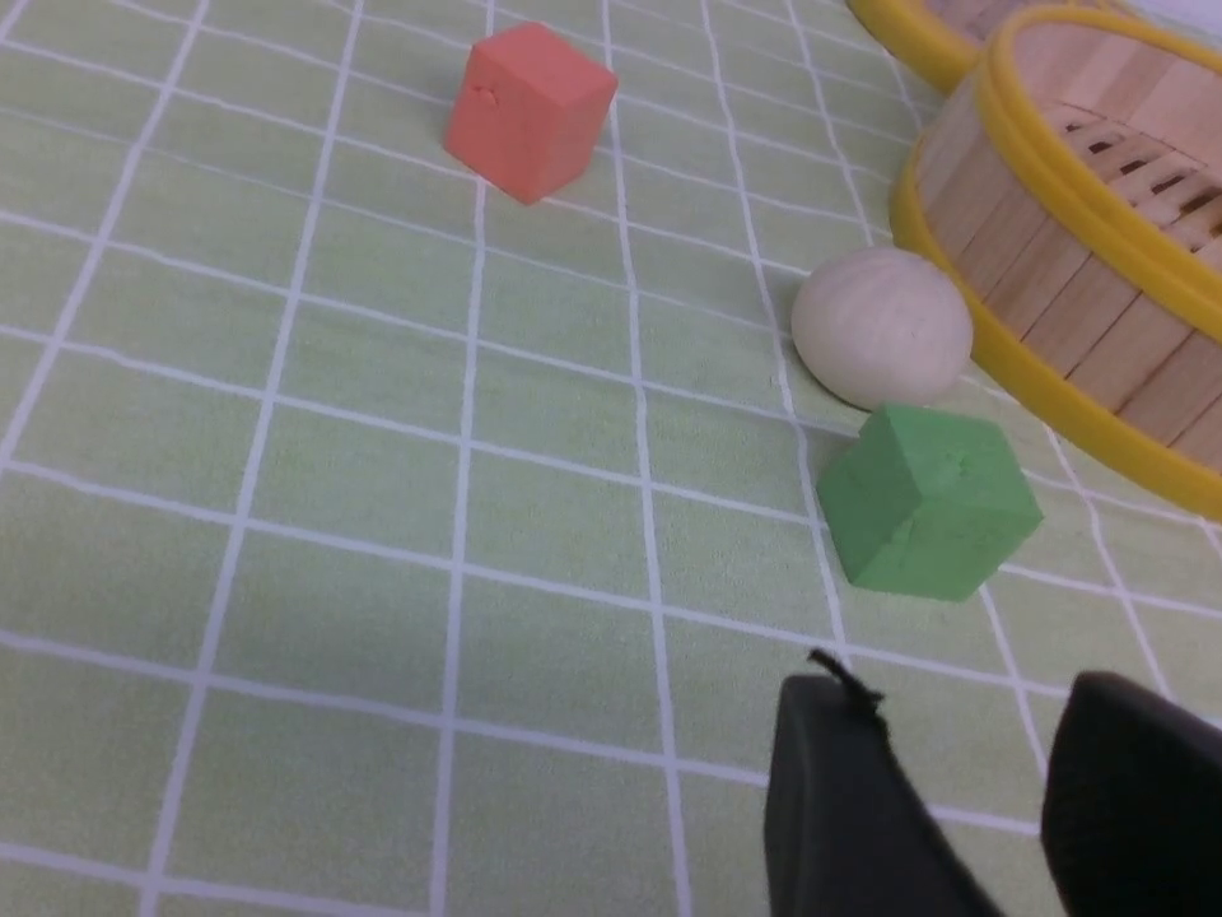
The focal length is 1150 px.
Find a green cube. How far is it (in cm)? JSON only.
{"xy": [933, 513], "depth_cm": 27.7}
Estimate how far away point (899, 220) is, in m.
0.42
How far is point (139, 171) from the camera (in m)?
0.31
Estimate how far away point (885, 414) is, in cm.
29.0
